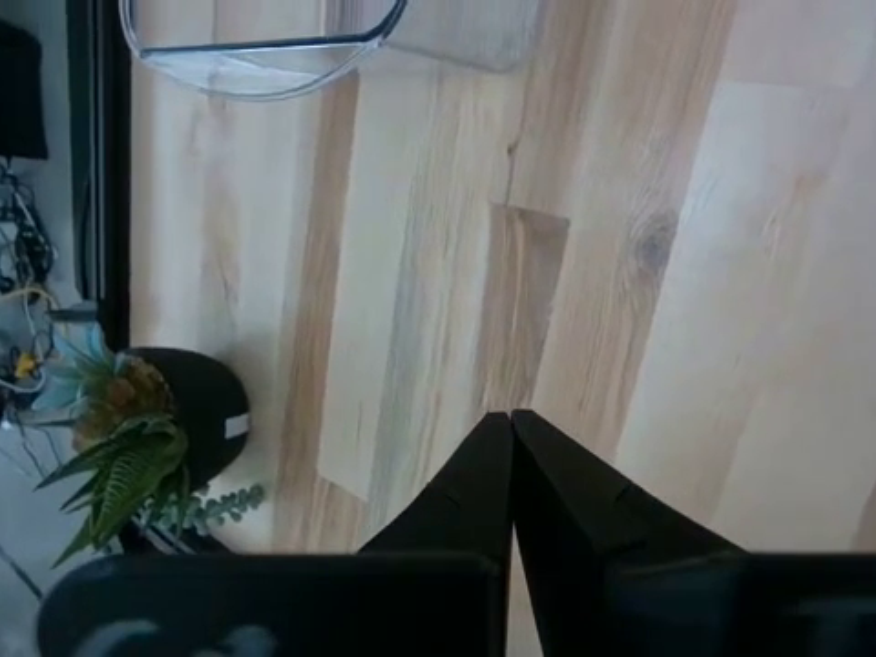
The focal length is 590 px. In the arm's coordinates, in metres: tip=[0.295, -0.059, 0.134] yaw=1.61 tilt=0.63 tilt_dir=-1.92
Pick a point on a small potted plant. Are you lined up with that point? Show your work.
Small potted plant: at (156, 400)
Spot straight below the gripper: (689, 342)
Error right in the picture: about -0.276 m
Error up in the picture: about -0.046 m
Picture right, in the arm's axes = (cos(yaw), sin(yaw)) = (cos(1.61), sin(1.61)) = (-0.039, 0.999)
Picture up, in the arm's axes = (-sin(yaw), cos(yaw)) = (-0.999, -0.039)
Move = error right * picture right + error up * picture up = -0.276 * (-0.039, 0.999) + (-0.046) * (-0.999, -0.039) = (0.057, -0.274) m
Goal = tip + move = (0.295, -0.059) + (0.057, -0.274) = (0.352, -0.333) m
Distance to move = sqrt(0.057^2 + (-0.274)^2) = 0.280 m
Lined up (within 0.02 m)? 0.280 >= 0.02, so no
